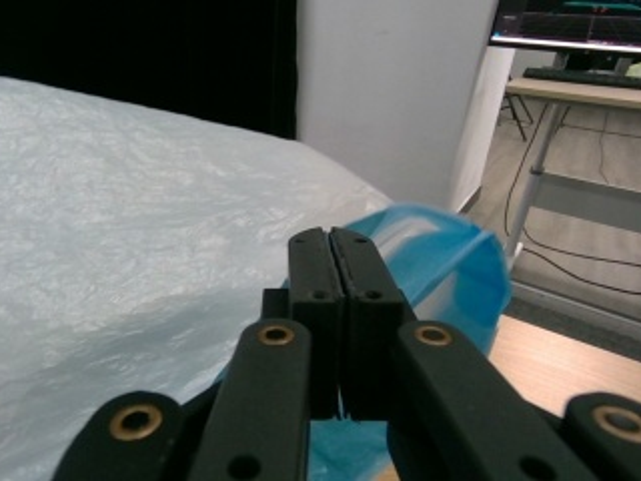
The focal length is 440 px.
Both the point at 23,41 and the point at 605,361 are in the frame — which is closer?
the point at 605,361

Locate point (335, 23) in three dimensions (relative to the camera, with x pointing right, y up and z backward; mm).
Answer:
(55, 843, -1689)

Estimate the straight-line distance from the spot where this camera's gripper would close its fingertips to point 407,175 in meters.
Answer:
1.77

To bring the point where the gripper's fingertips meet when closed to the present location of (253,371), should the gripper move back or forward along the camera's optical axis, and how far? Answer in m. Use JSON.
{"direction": "back", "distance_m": 0.052}

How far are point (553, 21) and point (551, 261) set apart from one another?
0.94 meters

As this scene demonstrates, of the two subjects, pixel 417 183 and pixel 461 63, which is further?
pixel 417 183

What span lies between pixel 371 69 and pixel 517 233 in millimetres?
871

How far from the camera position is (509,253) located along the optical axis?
1814 millimetres

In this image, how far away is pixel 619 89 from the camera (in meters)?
1.34

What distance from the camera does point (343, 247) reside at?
0.10 meters

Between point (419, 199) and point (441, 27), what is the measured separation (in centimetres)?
64.9

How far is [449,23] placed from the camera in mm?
1540

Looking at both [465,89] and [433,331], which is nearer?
[433,331]

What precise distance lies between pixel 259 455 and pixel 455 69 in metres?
1.74

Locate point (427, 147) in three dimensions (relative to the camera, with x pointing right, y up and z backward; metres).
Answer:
(0.417, 0.367, -1.749)

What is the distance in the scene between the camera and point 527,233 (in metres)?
2.15

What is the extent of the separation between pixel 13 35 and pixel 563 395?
129.6 cm

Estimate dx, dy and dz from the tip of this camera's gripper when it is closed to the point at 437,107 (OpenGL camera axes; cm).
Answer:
(43.6, 50.8, -155.8)

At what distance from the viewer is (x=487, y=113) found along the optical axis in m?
1.97

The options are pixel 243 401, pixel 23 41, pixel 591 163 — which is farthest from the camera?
pixel 591 163

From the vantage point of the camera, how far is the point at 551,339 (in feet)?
1.45

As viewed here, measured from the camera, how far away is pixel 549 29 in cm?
149.3

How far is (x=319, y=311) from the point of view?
0.08 metres

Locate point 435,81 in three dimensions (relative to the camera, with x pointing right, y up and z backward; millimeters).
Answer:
(420, 588, -1635)

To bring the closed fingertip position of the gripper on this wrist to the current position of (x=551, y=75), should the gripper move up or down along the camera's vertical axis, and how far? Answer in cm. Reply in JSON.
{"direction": "up", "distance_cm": 53.6}

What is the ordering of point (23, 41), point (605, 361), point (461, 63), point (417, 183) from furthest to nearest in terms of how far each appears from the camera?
point (417, 183), point (461, 63), point (23, 41), point (605, 361)

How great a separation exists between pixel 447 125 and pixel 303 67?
63.5cm
